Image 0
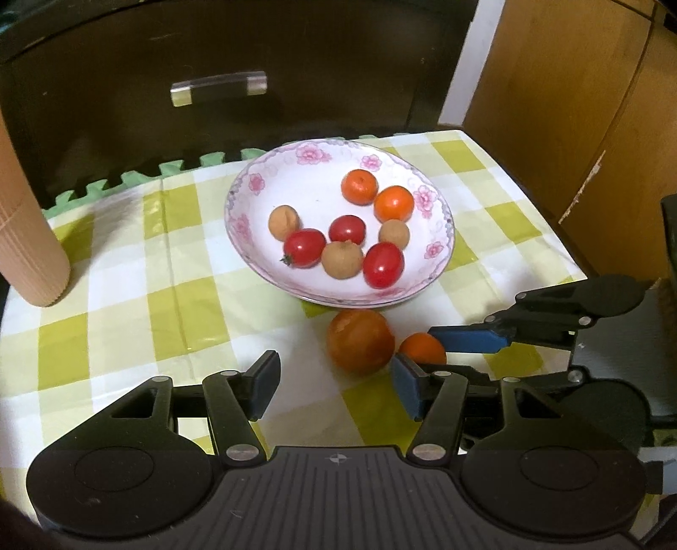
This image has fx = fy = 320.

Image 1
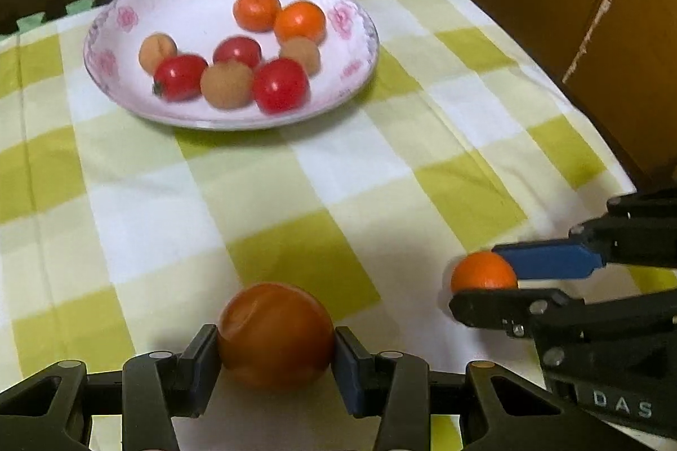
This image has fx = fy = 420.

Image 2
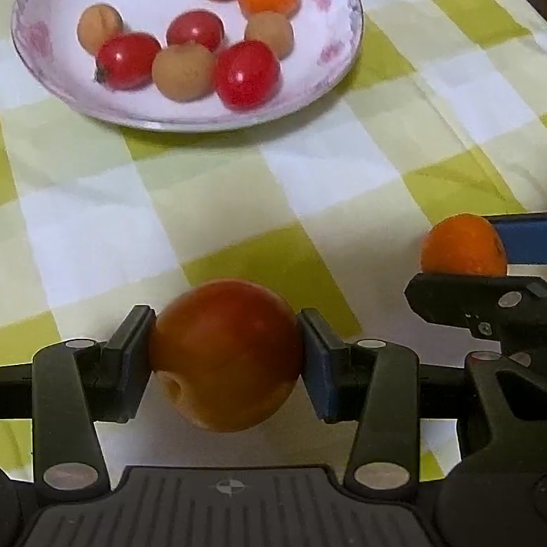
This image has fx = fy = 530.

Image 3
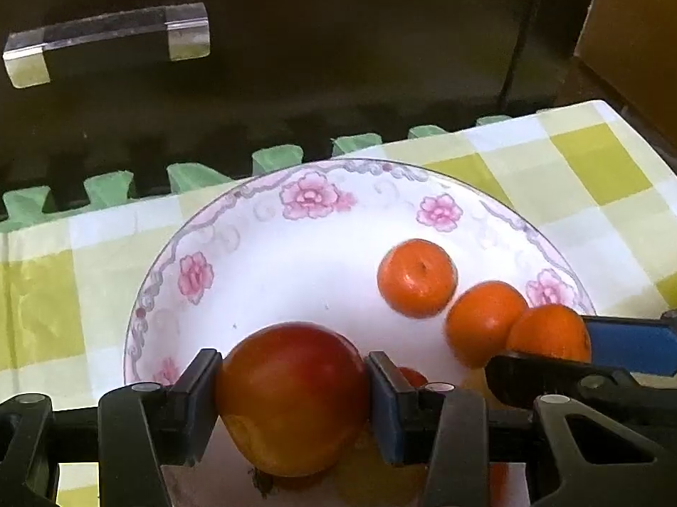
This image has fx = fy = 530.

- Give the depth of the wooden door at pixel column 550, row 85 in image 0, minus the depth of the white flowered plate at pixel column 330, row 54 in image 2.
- 0.274 meters
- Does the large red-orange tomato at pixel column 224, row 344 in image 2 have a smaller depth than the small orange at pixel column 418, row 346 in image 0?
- Yes
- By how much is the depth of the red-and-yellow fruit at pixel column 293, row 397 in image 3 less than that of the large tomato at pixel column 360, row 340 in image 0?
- 0.058 meters
